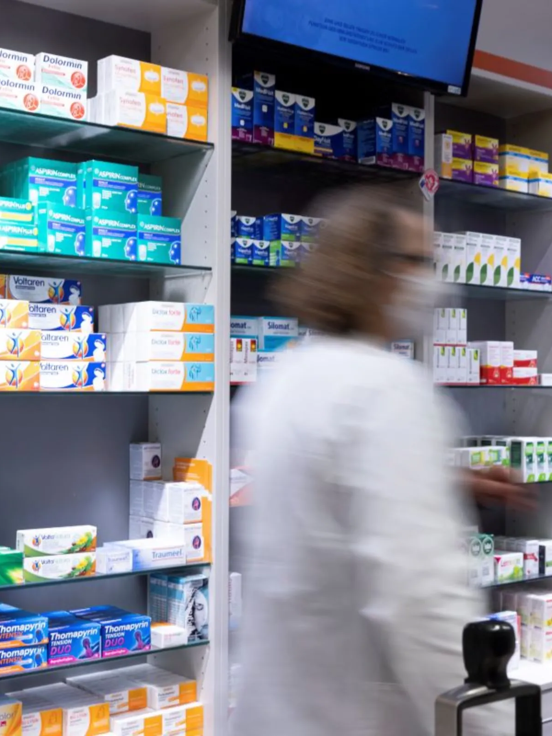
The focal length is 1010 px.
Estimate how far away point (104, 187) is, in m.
3.293
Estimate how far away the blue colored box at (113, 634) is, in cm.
329.3
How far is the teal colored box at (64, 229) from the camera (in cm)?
322.9
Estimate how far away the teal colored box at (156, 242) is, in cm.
346.3
